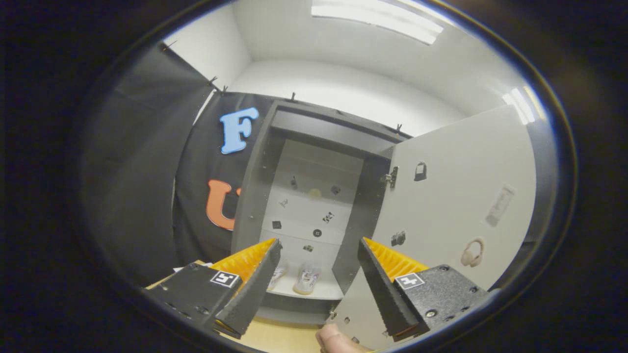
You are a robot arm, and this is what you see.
Of the two, the door at column 456, row 196 and the metal hinge at column 391, row 177, which one is farther back? Use a full sentence.
In this photo, of the door at column 456, row 196 and the metal hinge at column 391, row 177, the more distant one is the metal hinge.
Estimate depth: the shoes at column 302, row 280. Use a full sentence.
The scene depth at the shoes at column 302, row 280 is 47.8 cm.
camera to point column 224, row 127 longer than camera to point column 397, row 180? (Y/N)
Y
Does point column 317, row 147 lie beyond 50 cm of the camera? (Y/N)
Y
Looking at this photo, is point column 405, row 283 farther from the camera than point column 249, row 89? (Y/N)
N
Length of the straight line joining the metal hinge at column 391, row 177 and the door at column 456, row 196? Use a full sentence.
The distance from the metal hinge at column 391, row 177 to the door at column 456, row 196 is 20.7 cm.
Taking depth into account, what's the distance between the shoes at column 302, row 280 and point column 383, row 219? Use a full sentence.
The distance from the shoes at column 302, row 280 to point column 383, row 219 is 38.7 cm.
